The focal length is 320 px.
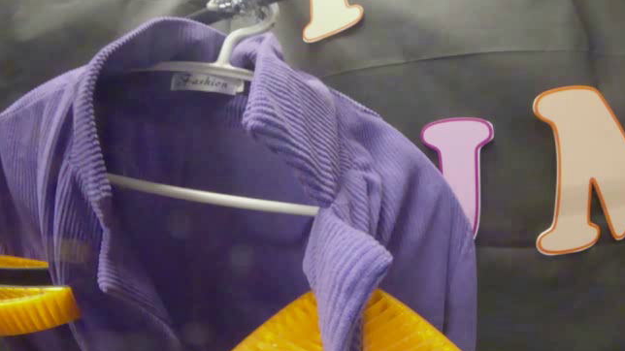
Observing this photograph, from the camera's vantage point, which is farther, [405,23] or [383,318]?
[405,23]

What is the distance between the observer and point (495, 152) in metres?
0.43

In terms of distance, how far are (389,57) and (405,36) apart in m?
0.06

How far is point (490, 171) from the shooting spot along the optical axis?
43.6 centimetres

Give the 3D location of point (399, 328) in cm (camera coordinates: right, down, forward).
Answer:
(2.9, 6.3, 9.6)

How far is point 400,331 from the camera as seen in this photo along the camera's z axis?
3.71 inches

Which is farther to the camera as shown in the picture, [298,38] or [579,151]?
[298,38]

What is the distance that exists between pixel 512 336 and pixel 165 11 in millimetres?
1123

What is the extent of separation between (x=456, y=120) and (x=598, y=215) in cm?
30.7

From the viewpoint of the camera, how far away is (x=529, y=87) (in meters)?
0.40

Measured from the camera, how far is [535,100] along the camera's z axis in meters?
0.38

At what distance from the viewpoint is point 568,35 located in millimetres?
349

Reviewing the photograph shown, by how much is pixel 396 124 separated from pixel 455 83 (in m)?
0.14

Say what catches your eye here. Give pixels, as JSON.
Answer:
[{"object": "thin white hanger", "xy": [205, 192]}]

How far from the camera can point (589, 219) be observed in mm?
339

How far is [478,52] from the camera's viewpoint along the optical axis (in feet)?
1.46

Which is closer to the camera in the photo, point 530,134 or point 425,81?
point 530,134

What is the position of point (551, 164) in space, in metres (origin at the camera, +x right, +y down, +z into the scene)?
(0.368, -0.012, 0.378)
